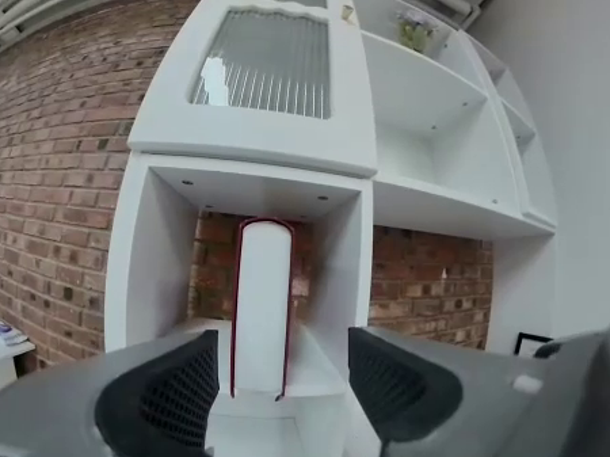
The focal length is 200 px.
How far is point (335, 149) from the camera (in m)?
0.221
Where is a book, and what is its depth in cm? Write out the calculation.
Location: (262, 301)
Endpoints: (237, 306), (289, 310)
Size in pixels = sqrt((289 - 237)^2 + (310 - 306)^2) = 52 px
True size: about 4.7 cm
Distance = focal length * true size / size in pixels = 200 * 4.7 / 52 = 18.1 cm
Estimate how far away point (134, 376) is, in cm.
4.3
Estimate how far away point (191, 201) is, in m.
0.348
